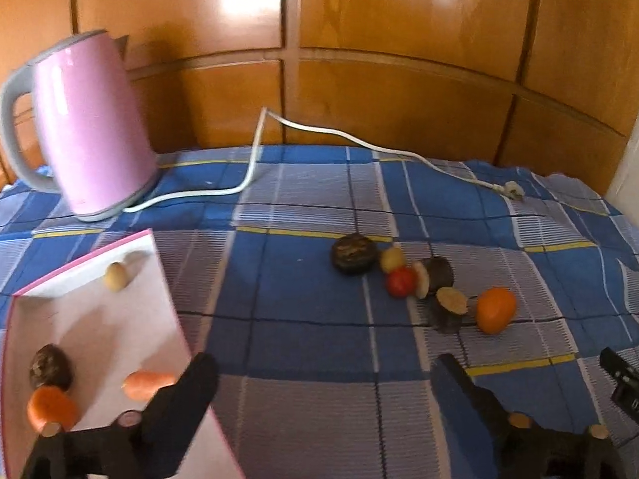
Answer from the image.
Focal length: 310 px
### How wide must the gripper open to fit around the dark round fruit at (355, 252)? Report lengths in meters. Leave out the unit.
0.039

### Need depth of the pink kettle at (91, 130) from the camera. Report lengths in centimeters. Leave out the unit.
24.9

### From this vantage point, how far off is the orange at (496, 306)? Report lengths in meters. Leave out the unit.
0.222

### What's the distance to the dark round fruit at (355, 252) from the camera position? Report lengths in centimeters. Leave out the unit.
27.0

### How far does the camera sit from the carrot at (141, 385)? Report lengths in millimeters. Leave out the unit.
164

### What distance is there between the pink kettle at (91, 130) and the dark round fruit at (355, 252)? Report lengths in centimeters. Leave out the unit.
32.8

